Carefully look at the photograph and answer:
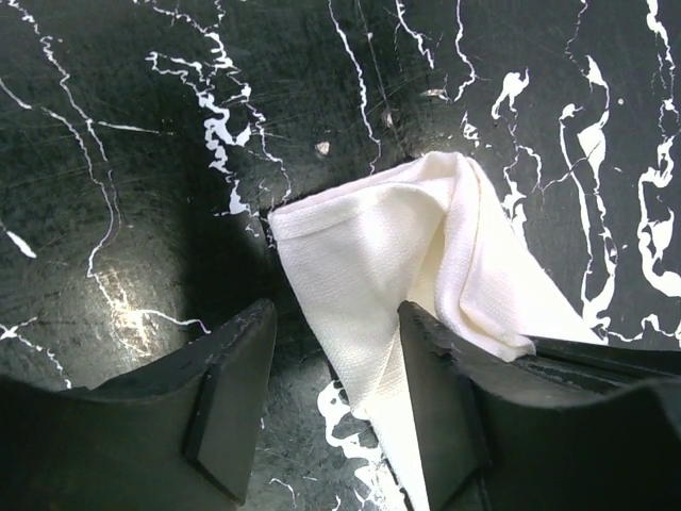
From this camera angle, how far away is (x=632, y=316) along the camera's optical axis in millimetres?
203

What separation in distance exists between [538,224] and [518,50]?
71mm

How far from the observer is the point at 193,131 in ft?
0.449

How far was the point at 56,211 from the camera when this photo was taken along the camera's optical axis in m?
0.130

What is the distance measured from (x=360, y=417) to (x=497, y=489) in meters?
0.108

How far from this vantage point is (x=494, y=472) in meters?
0.063

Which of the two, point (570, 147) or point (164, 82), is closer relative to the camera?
point (164, 82)

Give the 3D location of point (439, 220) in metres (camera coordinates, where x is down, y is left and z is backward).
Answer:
(-0.013, -0.032, -0.137)

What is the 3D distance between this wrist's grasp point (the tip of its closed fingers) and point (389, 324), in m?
0.020

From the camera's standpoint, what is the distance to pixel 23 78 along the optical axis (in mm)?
122

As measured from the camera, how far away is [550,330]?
0.486 feet

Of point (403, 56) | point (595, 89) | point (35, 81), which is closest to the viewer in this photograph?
point (35, 81)

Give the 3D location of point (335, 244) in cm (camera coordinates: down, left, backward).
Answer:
(-0.5, 0.2, -13.9)

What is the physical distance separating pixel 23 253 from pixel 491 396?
5.55 inches

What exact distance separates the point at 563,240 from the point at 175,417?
17.6 centimetres

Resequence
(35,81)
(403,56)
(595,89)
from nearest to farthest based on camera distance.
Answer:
(35,81) < (403,56) < (595,89)

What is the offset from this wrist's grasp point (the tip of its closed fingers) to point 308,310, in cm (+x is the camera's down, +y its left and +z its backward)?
(-0.1, 1.0, 0.2)

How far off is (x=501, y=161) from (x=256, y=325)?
0.118 metres

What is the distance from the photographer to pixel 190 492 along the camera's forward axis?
0.076m

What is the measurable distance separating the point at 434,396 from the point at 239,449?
0.173ft

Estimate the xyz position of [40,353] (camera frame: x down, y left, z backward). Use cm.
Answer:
(3.1, 9.9, -13.4)

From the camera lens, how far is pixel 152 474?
6.2 centimetres

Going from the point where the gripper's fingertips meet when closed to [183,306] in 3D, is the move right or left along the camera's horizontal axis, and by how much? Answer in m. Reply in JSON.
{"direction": "left", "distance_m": 0.053}

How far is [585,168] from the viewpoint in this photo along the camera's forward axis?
0.596 ft

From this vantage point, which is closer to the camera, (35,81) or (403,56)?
(35,81)

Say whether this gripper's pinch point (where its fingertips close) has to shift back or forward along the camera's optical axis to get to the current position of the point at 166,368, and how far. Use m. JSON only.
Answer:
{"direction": "back", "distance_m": 0.065}
